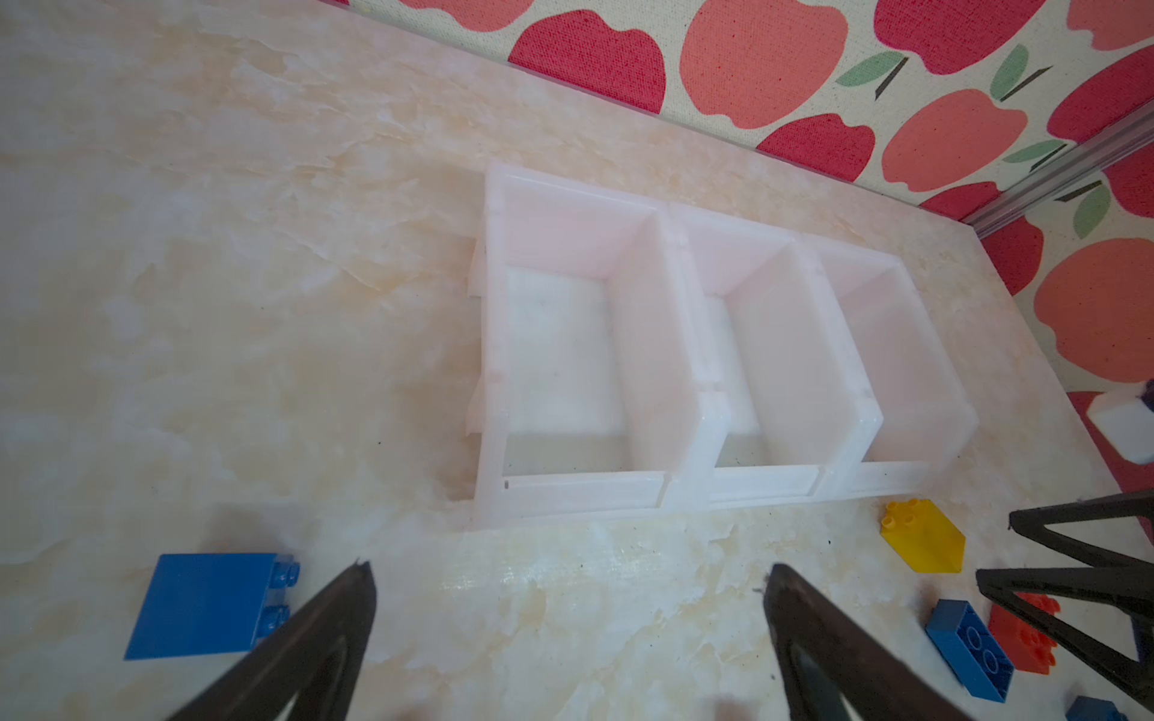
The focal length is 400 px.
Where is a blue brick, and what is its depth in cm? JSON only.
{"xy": [975, 657], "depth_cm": 29.0}
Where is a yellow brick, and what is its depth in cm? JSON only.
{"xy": [919, 532], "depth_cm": 31.2}
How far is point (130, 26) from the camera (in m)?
0.27
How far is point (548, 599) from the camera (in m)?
0.22
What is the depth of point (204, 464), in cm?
19.4
